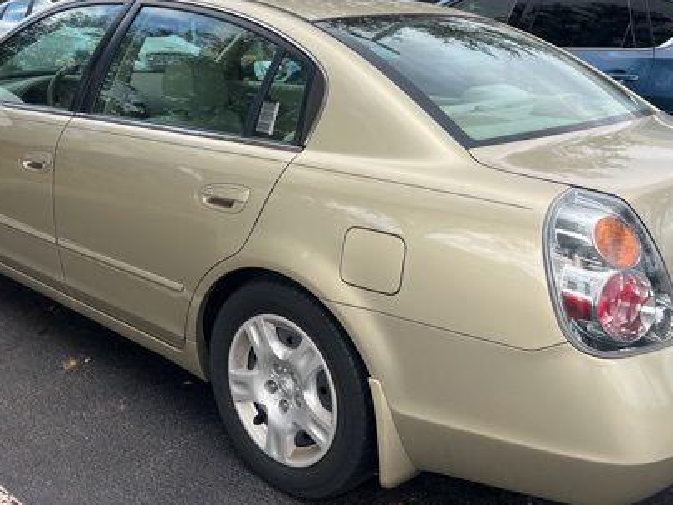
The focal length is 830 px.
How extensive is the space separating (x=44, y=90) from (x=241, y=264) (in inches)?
62.0

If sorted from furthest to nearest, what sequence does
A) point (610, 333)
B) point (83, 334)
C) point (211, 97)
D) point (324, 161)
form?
1. point (83, 334)
2. point (211, 97)
3. point (324, 161)
4. point (610, 333)

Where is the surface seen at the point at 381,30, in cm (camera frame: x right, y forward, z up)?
(16, 284, 77)

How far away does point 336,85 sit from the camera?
2.49 meters

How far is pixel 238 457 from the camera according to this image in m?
2.90

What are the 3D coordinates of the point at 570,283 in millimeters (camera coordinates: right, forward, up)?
(556, 1975, -72)

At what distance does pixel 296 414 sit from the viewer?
258cm

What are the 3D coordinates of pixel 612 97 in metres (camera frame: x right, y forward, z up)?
(1.04, 3.11, 0.59)

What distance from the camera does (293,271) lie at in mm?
2377

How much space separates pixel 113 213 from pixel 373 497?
1341 mm

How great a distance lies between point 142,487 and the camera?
2.72 metres

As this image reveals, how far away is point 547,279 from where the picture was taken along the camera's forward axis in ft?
6.46

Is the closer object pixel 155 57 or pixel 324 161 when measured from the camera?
pixel 324 161

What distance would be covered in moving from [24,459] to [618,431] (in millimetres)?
1960

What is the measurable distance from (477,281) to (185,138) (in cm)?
125

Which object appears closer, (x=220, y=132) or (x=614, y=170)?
(x=614, y=170)

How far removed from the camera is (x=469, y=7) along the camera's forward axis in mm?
6130

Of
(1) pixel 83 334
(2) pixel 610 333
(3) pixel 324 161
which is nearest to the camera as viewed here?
(2) pixel 610 333

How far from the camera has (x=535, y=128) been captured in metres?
2.59

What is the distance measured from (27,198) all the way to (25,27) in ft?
2.86

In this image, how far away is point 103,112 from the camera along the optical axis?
3.20m

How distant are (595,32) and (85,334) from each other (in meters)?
3.66
